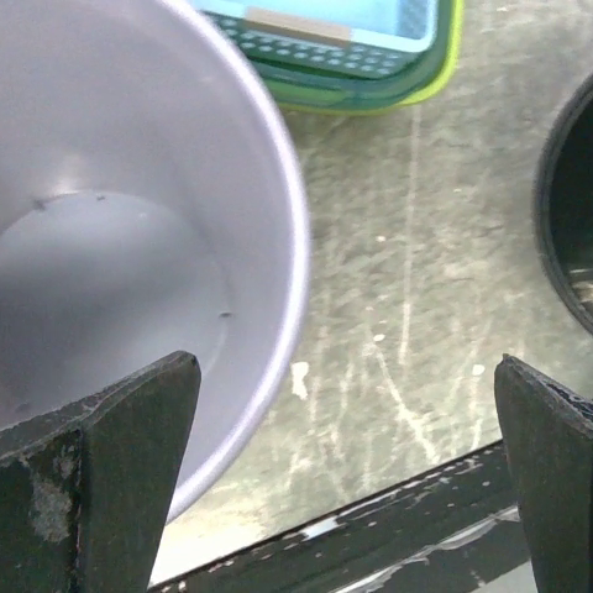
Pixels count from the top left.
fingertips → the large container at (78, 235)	38.2 cm
